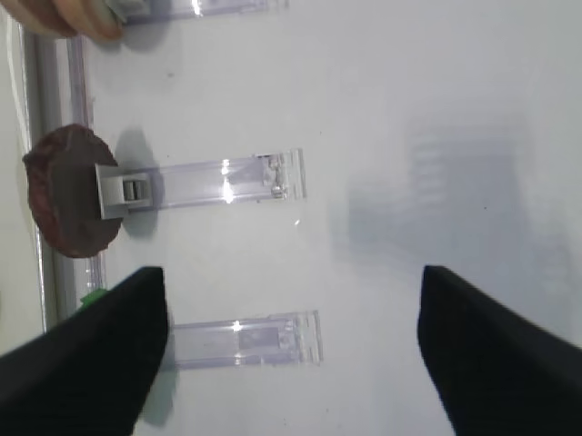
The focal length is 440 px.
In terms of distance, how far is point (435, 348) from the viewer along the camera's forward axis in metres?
0.110

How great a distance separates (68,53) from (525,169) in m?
0.359

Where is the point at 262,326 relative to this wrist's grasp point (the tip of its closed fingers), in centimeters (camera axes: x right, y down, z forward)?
(-2.4, 6.9, 21.9)

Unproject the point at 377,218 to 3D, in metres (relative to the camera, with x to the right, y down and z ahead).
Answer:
(0.063, 0.011, 0.332)

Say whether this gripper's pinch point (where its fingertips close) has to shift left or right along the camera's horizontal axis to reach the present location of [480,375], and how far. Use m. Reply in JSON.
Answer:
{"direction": "right", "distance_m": 0.037}

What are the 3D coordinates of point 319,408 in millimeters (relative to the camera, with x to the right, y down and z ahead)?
(20, 155, 338)

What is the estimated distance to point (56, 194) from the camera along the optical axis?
0.869ft

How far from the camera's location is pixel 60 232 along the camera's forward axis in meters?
0.267

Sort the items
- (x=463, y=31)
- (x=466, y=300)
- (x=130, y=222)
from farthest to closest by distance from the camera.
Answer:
(x=130, y=222) > (x=463, y=31) > (x=466, y=300)

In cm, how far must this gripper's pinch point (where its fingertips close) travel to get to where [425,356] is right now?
3.8

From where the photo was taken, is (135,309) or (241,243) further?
(241,243)

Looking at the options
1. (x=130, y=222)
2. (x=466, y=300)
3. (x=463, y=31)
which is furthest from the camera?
(x=130, y=222)

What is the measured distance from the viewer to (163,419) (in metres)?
0.349

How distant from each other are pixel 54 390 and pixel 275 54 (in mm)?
307

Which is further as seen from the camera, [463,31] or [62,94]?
[62,94]

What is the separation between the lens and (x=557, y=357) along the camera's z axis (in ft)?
0.245

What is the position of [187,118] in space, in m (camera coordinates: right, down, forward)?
(-0.082, -0.067, 0.346)

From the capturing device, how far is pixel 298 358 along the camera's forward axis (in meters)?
0.339

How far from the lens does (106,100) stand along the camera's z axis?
352 millimetres

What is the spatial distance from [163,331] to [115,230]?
0.750ft

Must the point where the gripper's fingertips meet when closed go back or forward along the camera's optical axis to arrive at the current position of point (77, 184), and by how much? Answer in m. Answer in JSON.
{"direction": "forward", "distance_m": 0.163}

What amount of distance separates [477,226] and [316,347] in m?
0.150

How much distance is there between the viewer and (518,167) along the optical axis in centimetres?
32.1

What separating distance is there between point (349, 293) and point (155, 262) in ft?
0.503

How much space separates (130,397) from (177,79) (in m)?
0.289

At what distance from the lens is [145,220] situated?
13.76 inches

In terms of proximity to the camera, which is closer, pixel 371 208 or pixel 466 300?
pixel 466 300
